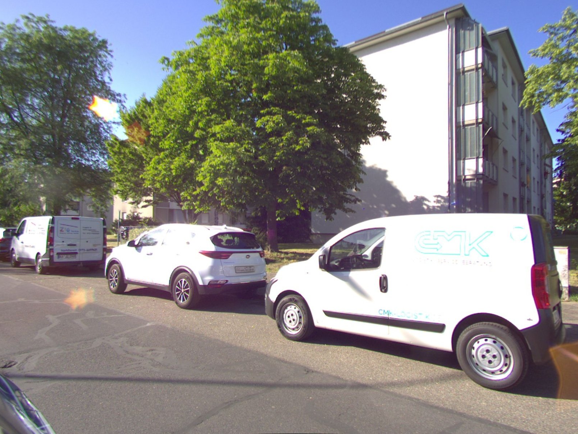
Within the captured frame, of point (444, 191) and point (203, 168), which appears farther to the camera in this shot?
point (444, 191)

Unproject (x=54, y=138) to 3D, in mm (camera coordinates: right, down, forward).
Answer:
(-22045, -7174, 34545)

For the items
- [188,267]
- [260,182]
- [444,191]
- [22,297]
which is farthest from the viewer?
[444,191]

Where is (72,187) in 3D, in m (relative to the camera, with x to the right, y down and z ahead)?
(-20.85, -2.74, 35.43)

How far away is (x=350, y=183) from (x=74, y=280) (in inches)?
387

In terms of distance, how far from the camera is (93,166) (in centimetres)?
3694

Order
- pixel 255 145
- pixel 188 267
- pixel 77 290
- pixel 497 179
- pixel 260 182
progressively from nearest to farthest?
pixel 188 267
pixel 77 290
pixel 260 182
pixel 255 145
pixel 497 179

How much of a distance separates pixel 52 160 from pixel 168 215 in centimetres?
1851

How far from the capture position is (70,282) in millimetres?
11008

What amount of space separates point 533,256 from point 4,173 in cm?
3675

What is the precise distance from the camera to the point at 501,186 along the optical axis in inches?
790

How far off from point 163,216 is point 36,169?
17420 millimetres

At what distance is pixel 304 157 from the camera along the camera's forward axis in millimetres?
11517

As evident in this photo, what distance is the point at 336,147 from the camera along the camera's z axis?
11978mm

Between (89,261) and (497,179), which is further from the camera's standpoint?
(497,179)

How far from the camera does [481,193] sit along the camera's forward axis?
56.5 feet

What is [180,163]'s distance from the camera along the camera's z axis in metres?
13.0

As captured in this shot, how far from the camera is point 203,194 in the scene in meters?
12.9

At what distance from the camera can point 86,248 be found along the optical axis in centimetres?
1265

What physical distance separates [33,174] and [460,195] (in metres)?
32.6

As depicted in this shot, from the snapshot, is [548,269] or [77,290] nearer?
[548,269]

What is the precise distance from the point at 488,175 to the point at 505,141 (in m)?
5.26

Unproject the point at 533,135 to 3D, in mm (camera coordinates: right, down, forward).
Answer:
(22878, -7393, 33027)
